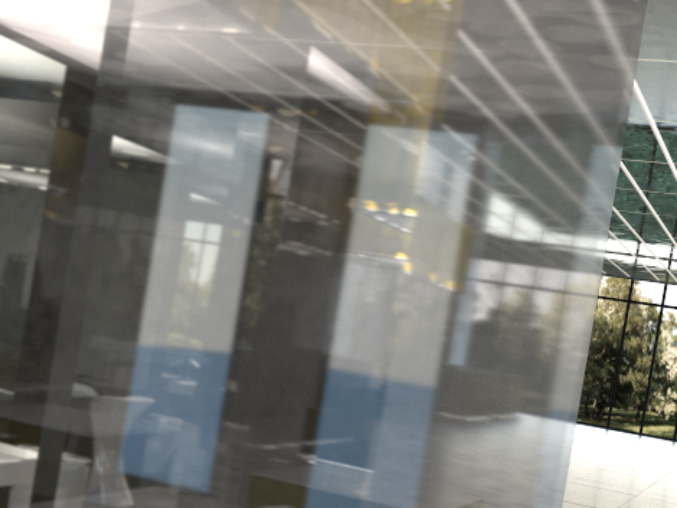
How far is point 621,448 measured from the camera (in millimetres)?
38214

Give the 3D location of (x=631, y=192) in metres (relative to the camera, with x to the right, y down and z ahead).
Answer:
(5.93, -1.20, 26.09)

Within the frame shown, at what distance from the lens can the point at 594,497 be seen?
22.3 metres

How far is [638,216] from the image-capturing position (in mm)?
29907

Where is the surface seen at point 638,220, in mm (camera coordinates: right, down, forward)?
(7163, -729, 30730)

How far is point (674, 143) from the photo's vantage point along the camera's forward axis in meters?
20.1

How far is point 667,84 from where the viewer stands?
16189 mm

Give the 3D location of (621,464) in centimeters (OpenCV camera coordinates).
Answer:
(704, 528, 3158)

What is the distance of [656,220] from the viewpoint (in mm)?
30232

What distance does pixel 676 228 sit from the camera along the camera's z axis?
31.0 metres

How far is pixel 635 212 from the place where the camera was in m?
29.2

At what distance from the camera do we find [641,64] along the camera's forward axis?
15.3 metres
